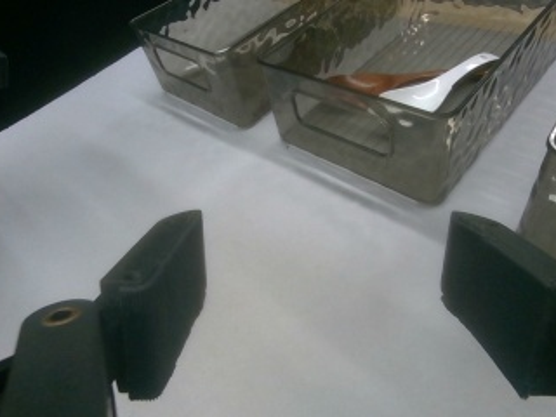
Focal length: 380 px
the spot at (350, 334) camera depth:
21.1 cm.
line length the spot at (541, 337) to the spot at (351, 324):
15.4 cm.
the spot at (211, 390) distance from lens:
20.9 cm.
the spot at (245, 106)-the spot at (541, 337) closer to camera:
The spot at (541, 337).
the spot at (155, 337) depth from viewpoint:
6.8 cm.
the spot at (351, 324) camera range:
21.5 cm.
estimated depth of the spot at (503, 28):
36.8 cm.
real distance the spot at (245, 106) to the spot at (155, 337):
29.5 cm.
